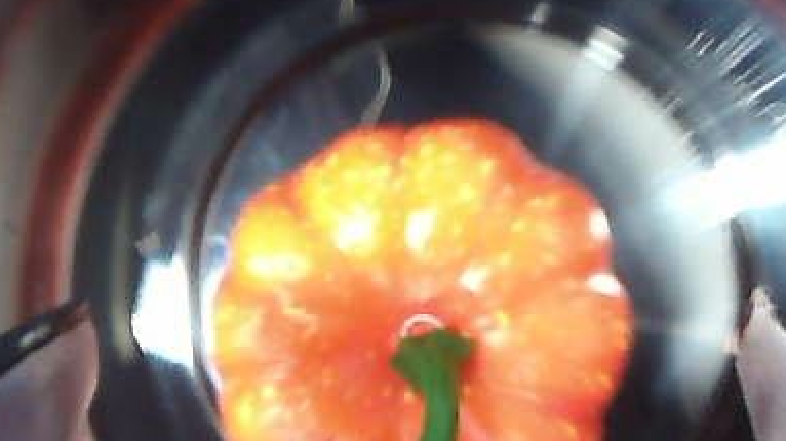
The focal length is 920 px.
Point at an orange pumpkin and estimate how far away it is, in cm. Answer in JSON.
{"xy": [419, 257], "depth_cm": 15.6}
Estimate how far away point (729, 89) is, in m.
0.217
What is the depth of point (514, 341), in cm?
15.2
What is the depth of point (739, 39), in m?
0.211
